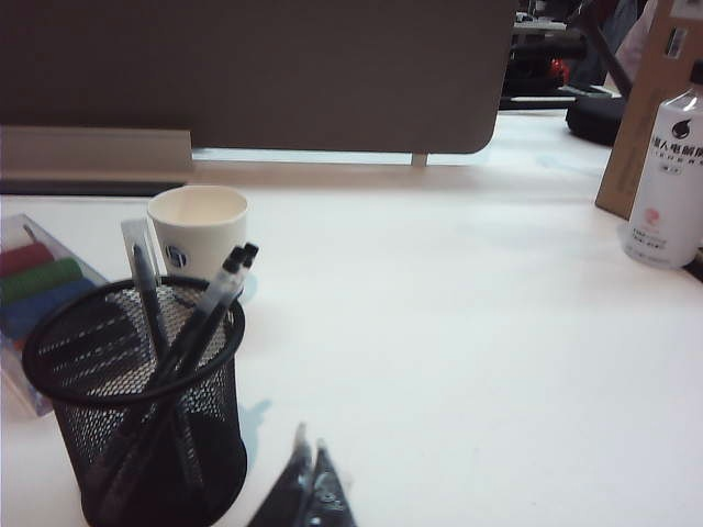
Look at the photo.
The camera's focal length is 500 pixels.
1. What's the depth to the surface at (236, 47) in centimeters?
Depth: 62.8 cm.
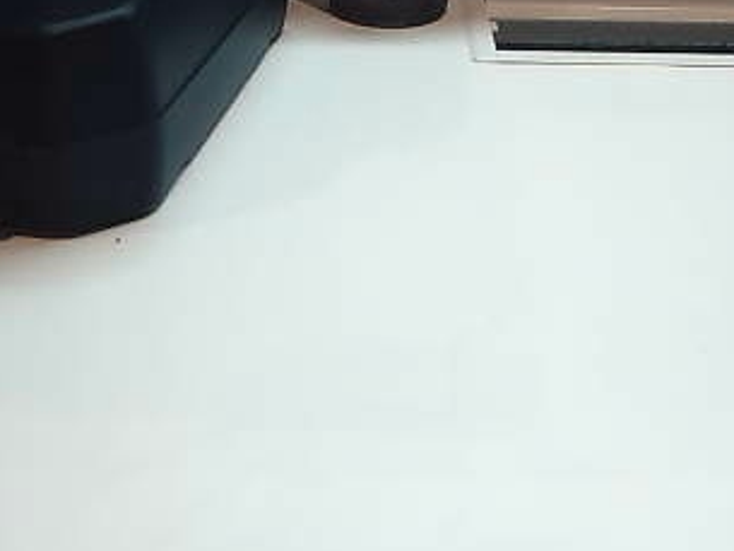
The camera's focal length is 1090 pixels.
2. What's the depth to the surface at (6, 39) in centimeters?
Depth: 39.2 cm.
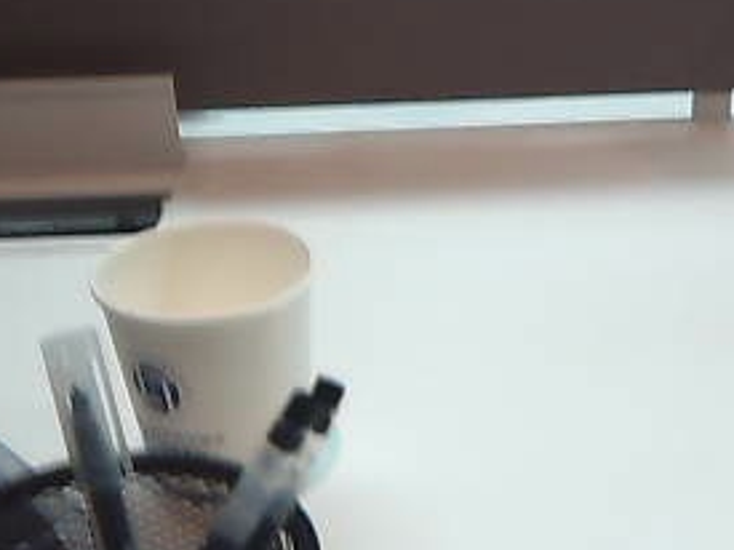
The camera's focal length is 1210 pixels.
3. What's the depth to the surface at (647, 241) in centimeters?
Depth: 59.3 cm.
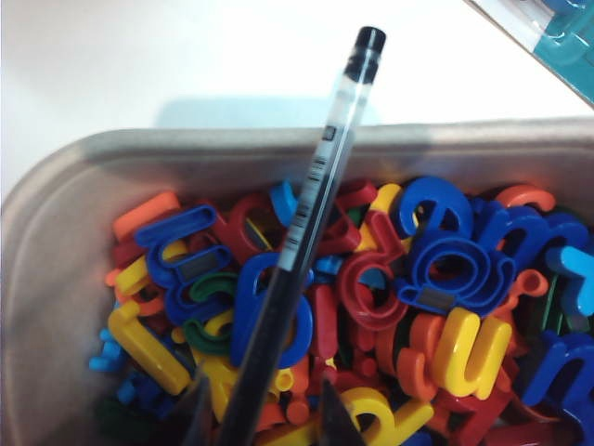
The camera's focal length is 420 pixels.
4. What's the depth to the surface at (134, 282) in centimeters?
Depth: 12.9 cm.
